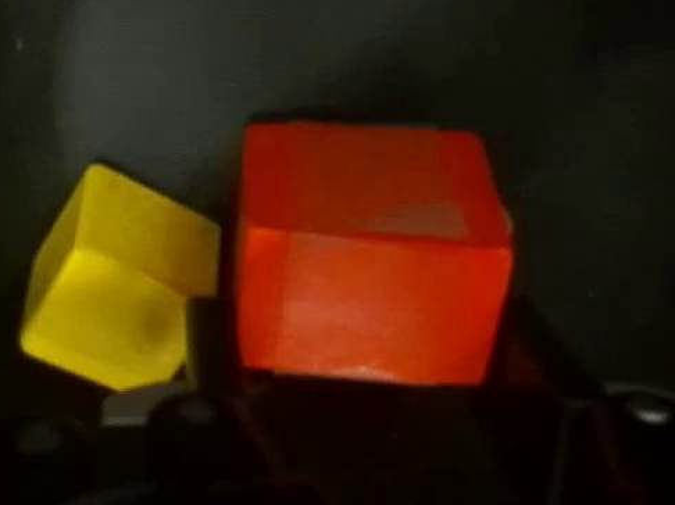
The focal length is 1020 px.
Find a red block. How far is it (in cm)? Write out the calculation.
Pixel: (374, 237)
Edge pixels: (238, 247), (511, 261)
Size in the image = √((511 - 238)² + (261 - 247)²) = 273 px
Actual size ≈ 4.0 cm
Distance from the camera = focal length · actual size / size in the image = 1020 · 4.0 / 273 = 14.9 cm
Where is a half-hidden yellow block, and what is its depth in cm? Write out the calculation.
Pixel: (127, 255)
Edge pixels: (80, 375), (161, 195)
Size in the image = √((161 - 80)² + (375 - 195)²) = 197 px
Actual size ≈ 3.5 cm
Distance from the camera = focal length · actual size / size in the image = 1020 · 3.5 / 197 = 18.1 cm
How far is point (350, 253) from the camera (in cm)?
14.8
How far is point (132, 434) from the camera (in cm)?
12.6
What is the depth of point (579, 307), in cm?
18.7
